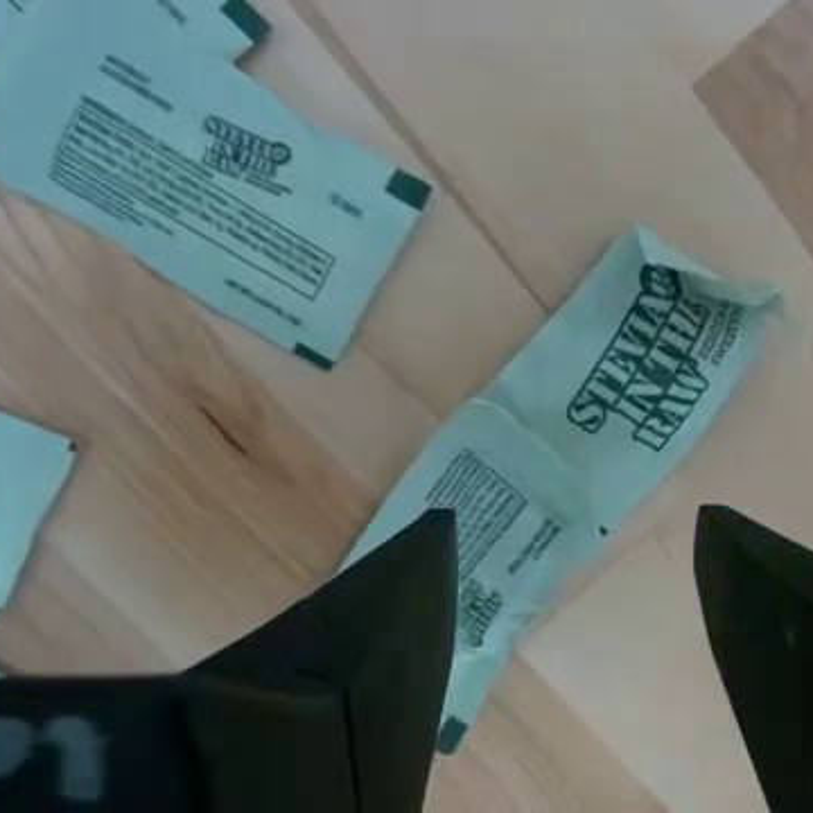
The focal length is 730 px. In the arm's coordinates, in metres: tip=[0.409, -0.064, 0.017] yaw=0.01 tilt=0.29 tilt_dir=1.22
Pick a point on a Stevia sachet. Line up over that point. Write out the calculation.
Stevia sachet: pixel (547, 484)
Where the gripper would land: (565, 516)
Gap right in the image ≈ -0.003 m
Gap up in the image ≈ 0.006 m
Image right, in the arm's axes = (cos(yaw), sin(yaw)) = (cos(0.01), sin(0.01)) = (1.000, 0.010)
Image up, in the arm's axes = (-sin(yaw), cos(yaw)) = (-0.010, 1.000)
Move = gap right · image right + gap up · image up = -0.003 · (1.000, 0.010) + 0.006 · (-0.010, 1.000) = (-0.003, 0.006) m
Target = tip + move = (0.409, -0.064) + (-0.003, 0.006) = (0.406, -0.058) m
Length of the move = √((-0.003)² + 0.006²) = 0.007 m
Lined up to begin with (within 0.02 m)? 0.007 < 0.02, so yes
